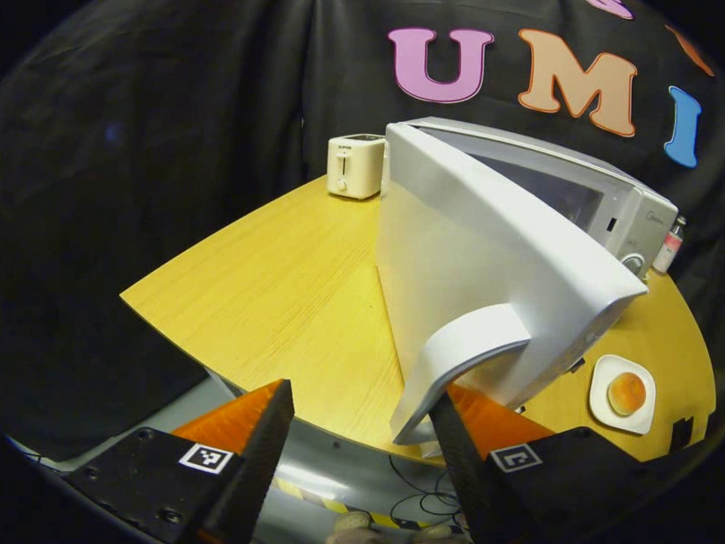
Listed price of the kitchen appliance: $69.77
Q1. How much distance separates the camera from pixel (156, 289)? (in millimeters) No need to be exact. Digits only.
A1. 368

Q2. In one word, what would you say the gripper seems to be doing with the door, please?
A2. Opening

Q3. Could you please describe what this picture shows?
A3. A robot gripper with orange and black fingers is at the handle of an open white microwave on a wooden table, with a toaster and a bun on a plate nearby and colourful letters on a black curtain behind.

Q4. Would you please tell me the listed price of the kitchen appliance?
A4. It is $69.77.

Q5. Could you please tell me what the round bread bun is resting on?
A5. The bun is on a small white plate.

